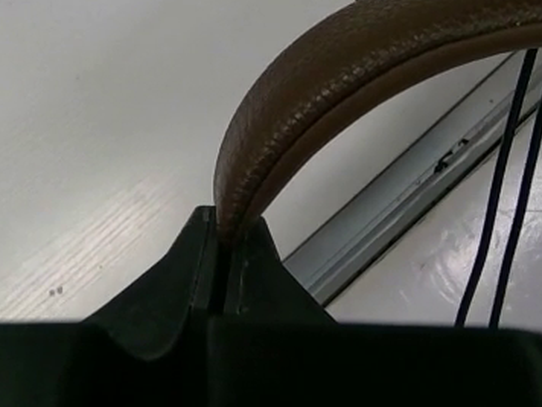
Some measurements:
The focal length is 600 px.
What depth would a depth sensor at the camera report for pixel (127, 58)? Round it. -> about 16 inches
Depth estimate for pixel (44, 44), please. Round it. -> about 16 inches
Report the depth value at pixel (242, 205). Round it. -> about 5 inches
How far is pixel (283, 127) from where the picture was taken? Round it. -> about 4 inches
